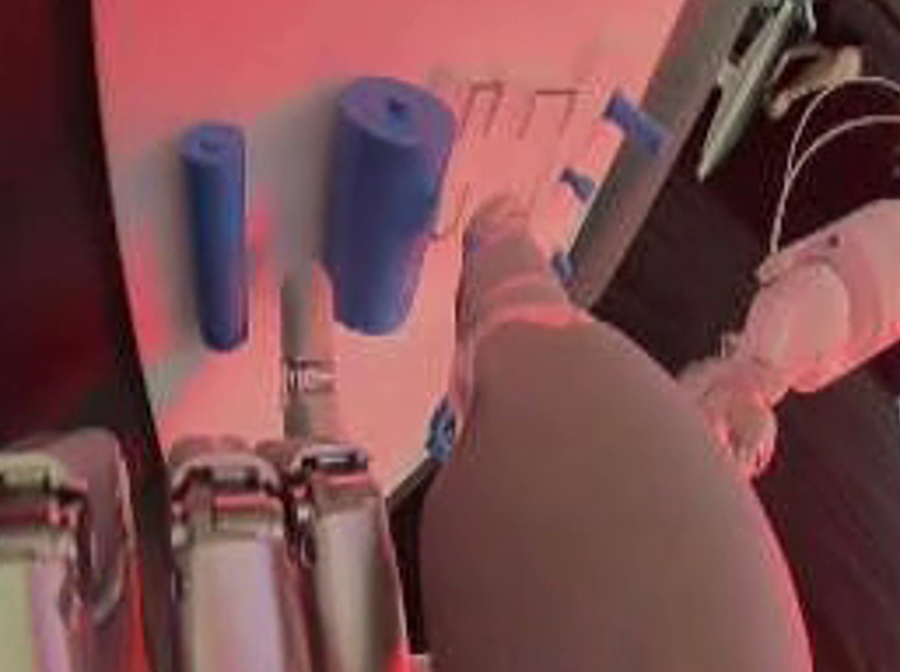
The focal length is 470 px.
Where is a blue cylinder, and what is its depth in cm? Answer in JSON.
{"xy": [390, 145], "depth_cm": 11.0}
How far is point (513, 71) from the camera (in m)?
0.174
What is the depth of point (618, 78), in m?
0.262
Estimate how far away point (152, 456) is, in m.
0.153
